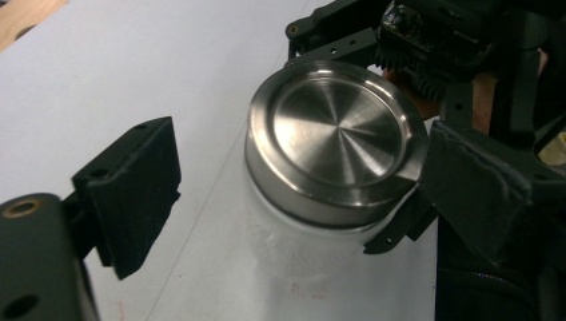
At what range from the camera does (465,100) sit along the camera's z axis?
12.9 centimetres

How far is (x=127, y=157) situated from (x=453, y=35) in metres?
0.139

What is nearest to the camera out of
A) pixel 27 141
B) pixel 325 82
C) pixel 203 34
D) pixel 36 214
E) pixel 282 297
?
pixel 36 214

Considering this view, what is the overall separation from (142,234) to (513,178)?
3.58 inches

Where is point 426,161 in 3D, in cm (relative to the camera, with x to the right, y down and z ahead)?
(4.5, 0.0, 9.2)

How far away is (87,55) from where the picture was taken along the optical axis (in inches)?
13.46

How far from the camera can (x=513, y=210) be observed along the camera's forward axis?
0.062m

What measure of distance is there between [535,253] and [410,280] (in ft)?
0.626

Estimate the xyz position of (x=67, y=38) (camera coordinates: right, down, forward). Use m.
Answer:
(-0.267, -0.152, 0.356)

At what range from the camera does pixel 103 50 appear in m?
0.348

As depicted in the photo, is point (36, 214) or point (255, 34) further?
point (255, 34)

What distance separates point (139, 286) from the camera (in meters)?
0.217

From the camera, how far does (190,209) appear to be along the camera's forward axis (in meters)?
0.251

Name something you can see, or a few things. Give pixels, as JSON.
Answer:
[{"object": "brushed steel lid", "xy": [334, 131]}]

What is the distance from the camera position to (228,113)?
30.8cm

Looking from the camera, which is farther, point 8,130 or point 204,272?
point 8,130

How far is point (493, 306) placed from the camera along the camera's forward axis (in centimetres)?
22.1

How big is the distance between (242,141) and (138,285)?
15.2cm
